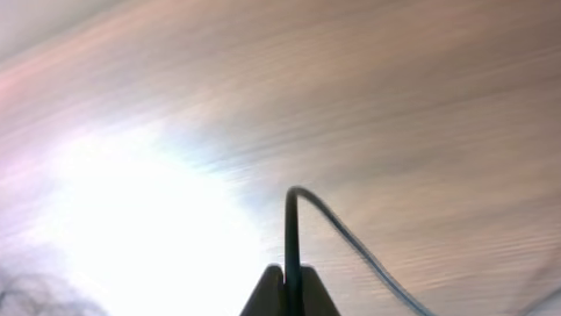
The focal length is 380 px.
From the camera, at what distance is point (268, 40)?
15.88 inches

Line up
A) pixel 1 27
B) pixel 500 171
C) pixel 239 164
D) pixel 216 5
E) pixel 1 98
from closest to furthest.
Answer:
pixel 500 171 < pixel 239 164 < pixel 216 5 < pixel 1 27 < pixel 1 98

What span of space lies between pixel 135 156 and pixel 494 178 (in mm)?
372

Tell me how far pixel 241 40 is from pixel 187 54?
68 mm

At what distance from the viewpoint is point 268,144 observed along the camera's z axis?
0.386 m

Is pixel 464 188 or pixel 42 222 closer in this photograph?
pixel 464 188

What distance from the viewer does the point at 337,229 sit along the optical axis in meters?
0.350

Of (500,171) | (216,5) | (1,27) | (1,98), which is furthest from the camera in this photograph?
(1,98)

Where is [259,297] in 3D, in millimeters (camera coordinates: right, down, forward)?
(-4, 27, 75)

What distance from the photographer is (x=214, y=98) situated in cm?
41.6

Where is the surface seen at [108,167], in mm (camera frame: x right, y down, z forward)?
(-203, 11, 452)

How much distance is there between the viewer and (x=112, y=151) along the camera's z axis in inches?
17.87

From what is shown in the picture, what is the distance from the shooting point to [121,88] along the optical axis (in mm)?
463

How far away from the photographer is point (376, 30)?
0.364 m

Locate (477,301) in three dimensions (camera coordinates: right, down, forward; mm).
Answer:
(161, 116, 303)

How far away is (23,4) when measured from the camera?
1.420ft

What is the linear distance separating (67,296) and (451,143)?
448 millimetres

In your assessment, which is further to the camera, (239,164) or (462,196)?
(239,164)

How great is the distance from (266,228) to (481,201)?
0.642ft

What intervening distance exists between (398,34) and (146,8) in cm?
31.0

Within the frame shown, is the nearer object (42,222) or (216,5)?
(216,5)

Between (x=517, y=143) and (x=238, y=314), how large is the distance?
0.297 meters

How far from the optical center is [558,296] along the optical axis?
28.4 centimetres
